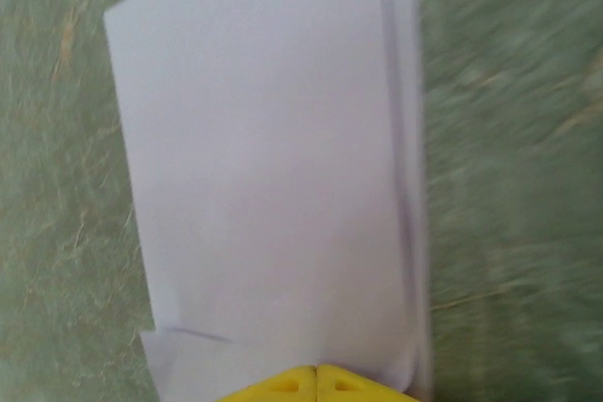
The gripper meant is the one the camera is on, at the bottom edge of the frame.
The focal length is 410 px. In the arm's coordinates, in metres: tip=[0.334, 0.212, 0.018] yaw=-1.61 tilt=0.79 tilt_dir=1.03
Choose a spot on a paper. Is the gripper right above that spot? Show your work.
Paper: pixel (267, 97)
Going straight down, the gripper lands at: (326, 381)
Gap right in the image ≈ -0.018 m
Gap up in the image ≈ 0.066 m
Image right, in the arm's axes = (cos(yaw), sin(yaw)) = (cos(-1.61), sin(-1.61)) = (-0.039, -0.999)
Image up, in the arm's axes = (-sin(yaw), cos(yaw)) = (0.999, -0.039)
Move = gap right × image right + gap up × image up = -0.018 × (-0.039, -0.999) + 0.066 × (0.999, -0.039) = (0.067, 0.015) m
Goal = tip + move = (0.334, 0.212) + (0.067, 0.015) = (0.401, 0.227) m
Length of the move = √(0.067² + 0.015²) = 0.069 m
Lined up (within 0.02 m)? 0.069 ≥ 0.02, so no
